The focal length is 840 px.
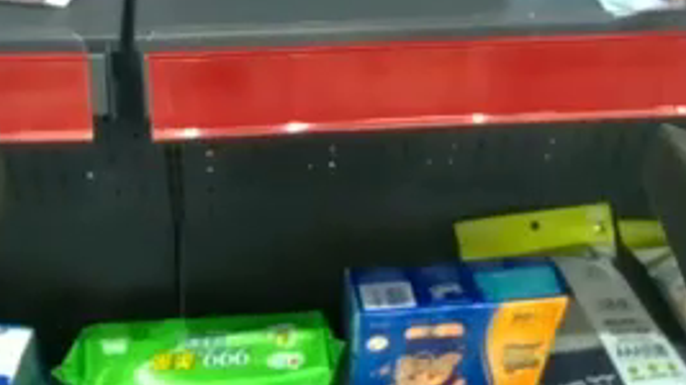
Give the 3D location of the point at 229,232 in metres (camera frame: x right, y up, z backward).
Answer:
(-0.108, -0.038, -0.792)

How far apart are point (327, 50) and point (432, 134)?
39.8 centimetres

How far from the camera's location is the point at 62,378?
58.6 centimetres

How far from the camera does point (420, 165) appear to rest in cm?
78.8

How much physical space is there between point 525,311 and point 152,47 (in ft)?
1.213

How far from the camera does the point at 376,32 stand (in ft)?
1.250

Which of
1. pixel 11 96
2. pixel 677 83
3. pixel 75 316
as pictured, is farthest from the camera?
pixel 75 316

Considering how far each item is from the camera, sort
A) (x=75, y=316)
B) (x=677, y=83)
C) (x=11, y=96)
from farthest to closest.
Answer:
(x=75, y=316), (x=677, y=83), (x=11, y=96)

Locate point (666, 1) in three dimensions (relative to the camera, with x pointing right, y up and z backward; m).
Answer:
(0.147, 0.088, -0.405)

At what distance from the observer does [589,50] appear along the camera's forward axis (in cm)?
40.1

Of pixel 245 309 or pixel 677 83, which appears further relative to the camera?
pixel 245 309

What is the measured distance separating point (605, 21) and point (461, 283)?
26.8 centimetres

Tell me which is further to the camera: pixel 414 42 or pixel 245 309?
pixel 245 309

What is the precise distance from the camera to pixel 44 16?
37.1cm

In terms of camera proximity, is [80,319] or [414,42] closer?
[414,42]

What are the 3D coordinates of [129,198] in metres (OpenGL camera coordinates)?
(-0.194, -0.007, -0.752)

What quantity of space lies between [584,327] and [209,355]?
1.053ft

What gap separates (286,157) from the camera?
0.756 metres

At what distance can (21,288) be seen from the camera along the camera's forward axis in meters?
0.787

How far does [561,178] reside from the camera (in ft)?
2.710

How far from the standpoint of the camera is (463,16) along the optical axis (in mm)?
397

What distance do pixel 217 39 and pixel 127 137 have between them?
0.367 m

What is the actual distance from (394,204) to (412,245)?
0.057m
